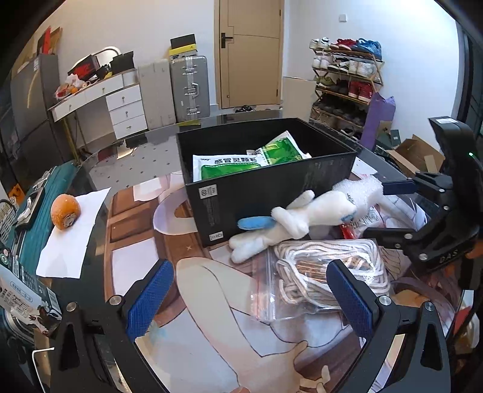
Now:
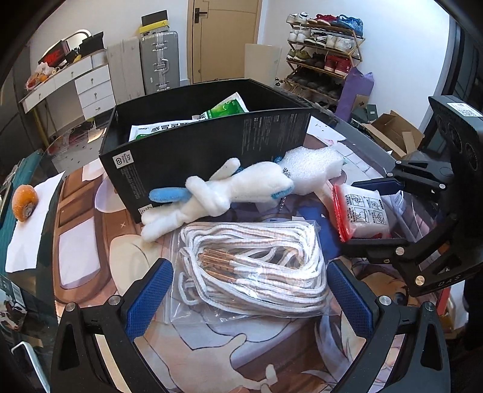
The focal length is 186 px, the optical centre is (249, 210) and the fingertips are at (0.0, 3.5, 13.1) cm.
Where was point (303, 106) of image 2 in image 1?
[350, 150]
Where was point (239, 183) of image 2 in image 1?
[315, 211]
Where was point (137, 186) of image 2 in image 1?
[214, 215]
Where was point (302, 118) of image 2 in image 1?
[349, 160]
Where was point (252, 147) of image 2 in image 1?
[311, 184]
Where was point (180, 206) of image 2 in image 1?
[264, 232]
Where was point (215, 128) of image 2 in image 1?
[288, 169]
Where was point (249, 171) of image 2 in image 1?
[322, 200]
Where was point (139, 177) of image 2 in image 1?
[217, 208]
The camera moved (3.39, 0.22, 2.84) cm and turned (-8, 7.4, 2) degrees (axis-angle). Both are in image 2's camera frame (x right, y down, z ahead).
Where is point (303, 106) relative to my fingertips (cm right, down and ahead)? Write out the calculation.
In image 1: (350, 150)
Lens distortion: too large to triangulate
Depth by eye ≈ 15.2 cm
Right of the camera ≈ 5.1 cm
Down from the camera ≈ -9.9 cm
From the fingertips = (right, down, depth) − fingertips = (5.1, -9.9, 15.2) − (0.0, 3.5, 13.1) = (5.1, -13.4, 2.1) cm
Between the fingers? no
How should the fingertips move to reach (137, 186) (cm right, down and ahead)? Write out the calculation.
In image 1: (214, 215)
Lens distortion: too large to triangulate
Depth by eye ≈ 11.6 cm
Right of the camera ≈ -8.1 cm
Down from the camera ≈ -1.7 cm
From the fingertips = (right, down, depth) − fingertips = (-8.1, -1.7, 11.6) − (0.0, 3.5, 13.1) = (-8.1, -5.2, -1.5) cm
Between the fingers? no
